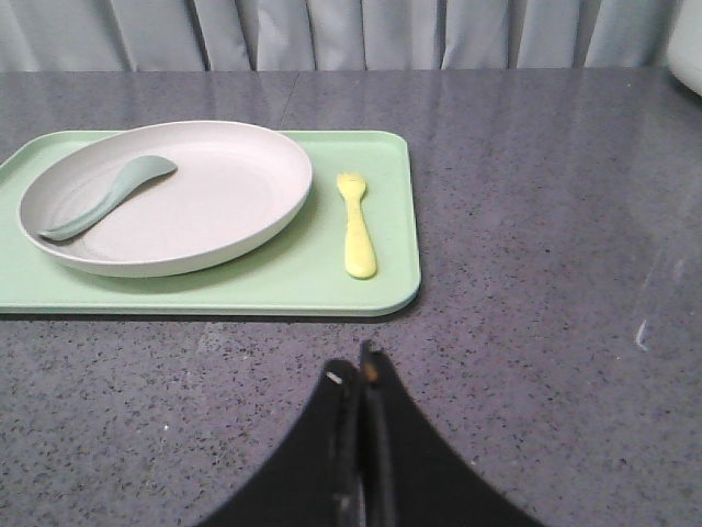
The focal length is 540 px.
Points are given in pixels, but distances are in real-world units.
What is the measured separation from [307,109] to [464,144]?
0.632 feet

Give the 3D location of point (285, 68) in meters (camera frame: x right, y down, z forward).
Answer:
(-0.085, -0.250, 0.745)

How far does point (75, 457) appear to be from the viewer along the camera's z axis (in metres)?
0.272

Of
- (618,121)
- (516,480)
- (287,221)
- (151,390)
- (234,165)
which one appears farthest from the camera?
(618,121)

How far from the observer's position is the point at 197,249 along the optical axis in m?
0.407

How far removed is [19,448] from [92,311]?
93 millimetres

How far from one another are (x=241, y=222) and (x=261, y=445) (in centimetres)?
20.6

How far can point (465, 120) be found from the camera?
0.594m

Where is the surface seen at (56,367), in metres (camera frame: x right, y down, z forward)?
(-0.171, 0.068, 0.320)

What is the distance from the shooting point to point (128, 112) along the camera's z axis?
24.77 inches

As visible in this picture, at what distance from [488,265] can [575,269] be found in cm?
6.0

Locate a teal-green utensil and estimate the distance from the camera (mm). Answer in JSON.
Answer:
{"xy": [108, 197], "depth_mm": 452}

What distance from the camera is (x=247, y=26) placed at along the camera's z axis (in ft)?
2.383

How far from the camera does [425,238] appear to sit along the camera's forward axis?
1.367ft

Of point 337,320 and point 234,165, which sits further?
point 234,165

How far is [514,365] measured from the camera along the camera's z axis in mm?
314

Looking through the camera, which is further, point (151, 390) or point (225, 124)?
point (225, 124)

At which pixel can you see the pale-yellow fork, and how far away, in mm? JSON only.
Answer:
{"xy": [357, 225], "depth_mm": 421}

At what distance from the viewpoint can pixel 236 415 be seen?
29.0 centimetres
